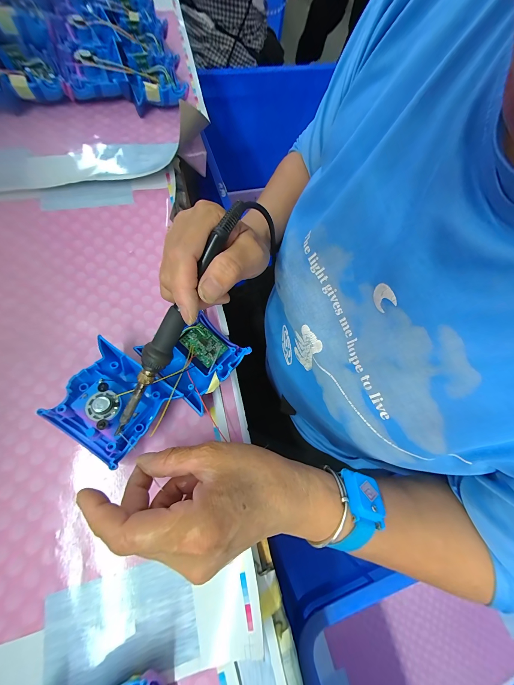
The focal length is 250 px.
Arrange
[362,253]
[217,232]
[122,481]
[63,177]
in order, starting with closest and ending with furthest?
[217,232], [362,253], [122,481], [63,177]

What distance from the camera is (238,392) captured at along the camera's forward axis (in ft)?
0.908

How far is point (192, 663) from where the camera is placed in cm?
19.1

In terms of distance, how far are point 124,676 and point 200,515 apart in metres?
0.163

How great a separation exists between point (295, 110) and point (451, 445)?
0.982 metres

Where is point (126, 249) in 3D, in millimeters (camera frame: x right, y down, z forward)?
(-161, -116, 313)

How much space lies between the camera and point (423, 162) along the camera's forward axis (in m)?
0.152

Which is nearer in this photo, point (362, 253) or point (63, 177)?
point (362, 253)

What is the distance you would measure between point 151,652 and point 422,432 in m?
0.261

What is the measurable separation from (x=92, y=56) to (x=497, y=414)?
604mm

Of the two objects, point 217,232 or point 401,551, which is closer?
point 217,232

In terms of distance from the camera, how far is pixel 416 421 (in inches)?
7.05

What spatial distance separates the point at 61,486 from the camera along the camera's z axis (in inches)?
8.81

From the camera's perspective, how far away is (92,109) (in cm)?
37.3

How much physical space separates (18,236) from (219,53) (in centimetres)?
72.8

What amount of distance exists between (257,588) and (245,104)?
3.265 feet

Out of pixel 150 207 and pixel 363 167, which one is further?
pixel 150 207

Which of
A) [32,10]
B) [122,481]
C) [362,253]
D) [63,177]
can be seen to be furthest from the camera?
[32,10]

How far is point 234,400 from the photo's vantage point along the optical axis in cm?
27.3

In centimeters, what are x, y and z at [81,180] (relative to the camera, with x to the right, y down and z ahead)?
(-21.6, -19.9, 31.0)

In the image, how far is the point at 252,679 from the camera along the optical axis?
19.6 centimetres

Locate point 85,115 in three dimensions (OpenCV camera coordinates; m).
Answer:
(-0.248, -0.329, 0.365)

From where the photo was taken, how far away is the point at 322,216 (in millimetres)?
225
